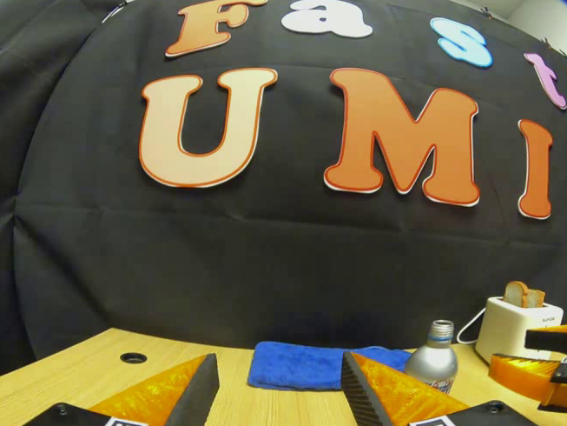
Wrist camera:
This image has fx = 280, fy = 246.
How far away from the viewer does point <181, 204> sit?
=> roughly 22.0in
Checking: how far is point <494, 186> from my camera right now?
=> roughly 19.8in
In the actual world, point <483, 158> is how far from point <178, 103>?
=> roughly 27.9in
Estimate the true distance between point <494, 186> and point <185, 257>.
=> roughly 28.4in
Can you measure point <193, 65> to point <181, 204>?
=> roughly 15.8in
